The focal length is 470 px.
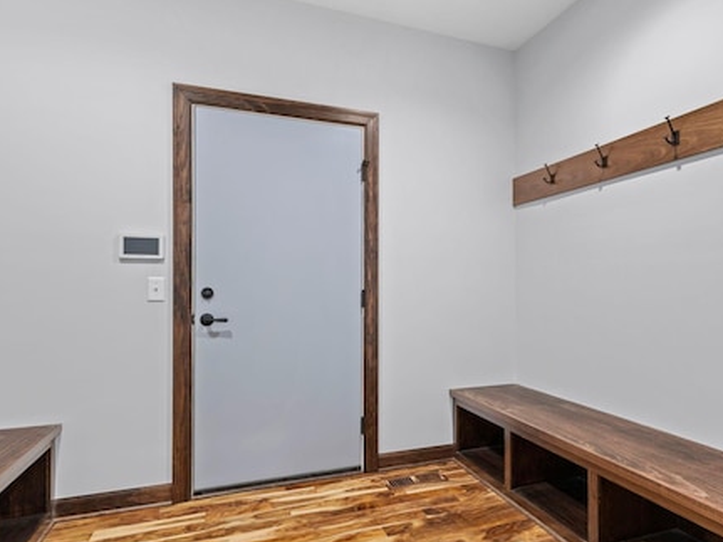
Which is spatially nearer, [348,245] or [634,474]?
[634,474]

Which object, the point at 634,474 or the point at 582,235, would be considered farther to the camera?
the point at 582,235

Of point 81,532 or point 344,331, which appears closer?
point 81,532

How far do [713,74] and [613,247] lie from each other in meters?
0.87

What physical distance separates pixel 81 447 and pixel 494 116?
120 inches

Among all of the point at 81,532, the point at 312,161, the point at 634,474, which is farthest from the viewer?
the point at 312,161

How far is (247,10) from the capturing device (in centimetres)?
274

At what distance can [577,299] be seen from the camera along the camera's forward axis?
102 inches

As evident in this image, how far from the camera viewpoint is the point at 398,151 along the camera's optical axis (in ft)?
9.73

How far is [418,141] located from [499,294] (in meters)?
1.14

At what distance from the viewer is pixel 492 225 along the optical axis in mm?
3158

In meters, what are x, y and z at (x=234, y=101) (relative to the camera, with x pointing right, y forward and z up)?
(-0.66, 2.66, 0.90)

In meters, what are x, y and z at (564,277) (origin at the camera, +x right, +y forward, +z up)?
(1.22, 2.71, -0.04)

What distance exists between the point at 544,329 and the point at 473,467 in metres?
0.95

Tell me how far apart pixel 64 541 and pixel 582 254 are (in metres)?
2.85

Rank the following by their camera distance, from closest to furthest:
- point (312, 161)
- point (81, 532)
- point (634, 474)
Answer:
point (634, 474)
point (81, 532)
point (312, 161)

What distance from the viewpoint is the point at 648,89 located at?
7.11ft

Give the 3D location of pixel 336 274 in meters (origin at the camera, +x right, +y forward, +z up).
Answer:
(-0.13, 2.81, -0.02)

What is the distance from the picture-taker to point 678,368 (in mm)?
1958

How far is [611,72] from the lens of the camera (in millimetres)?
2402

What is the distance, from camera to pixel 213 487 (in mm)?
2580

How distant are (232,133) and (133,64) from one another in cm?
55

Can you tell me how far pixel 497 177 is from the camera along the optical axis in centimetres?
318
